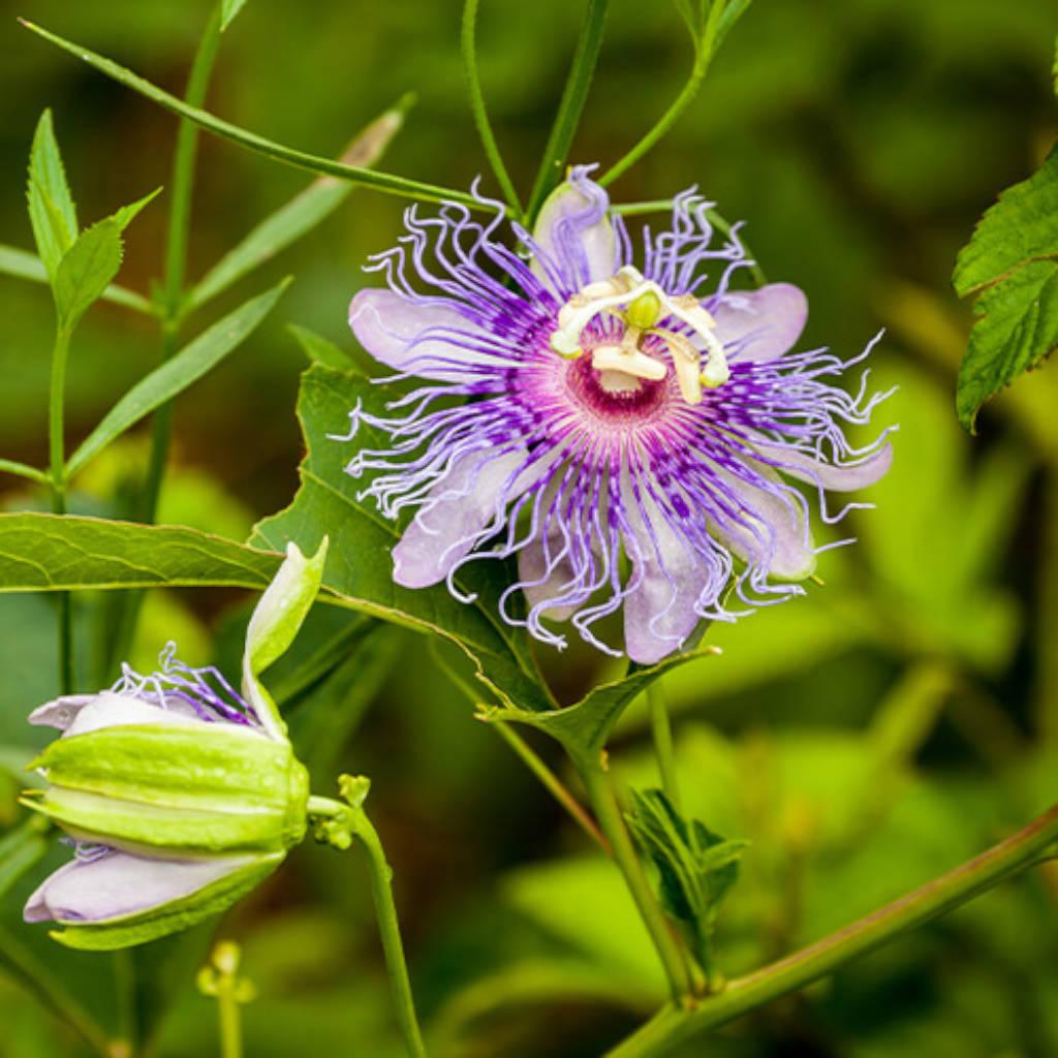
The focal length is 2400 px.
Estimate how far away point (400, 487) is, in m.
0.299
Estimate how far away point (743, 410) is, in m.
0.313
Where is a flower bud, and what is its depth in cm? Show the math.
Position in the image: (174, 786)
Opposite edges: (69, 944), (322, 548)
Span in the image = √((322 - 69)² + (944 - 548)²) = 470 px
Physical span ≈ 5.3 cm
Distance from the camera = focal length × physical span / span in the image = 2400 × 5.3 / 470 = 27.1 cm
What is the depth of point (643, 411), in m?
0.320
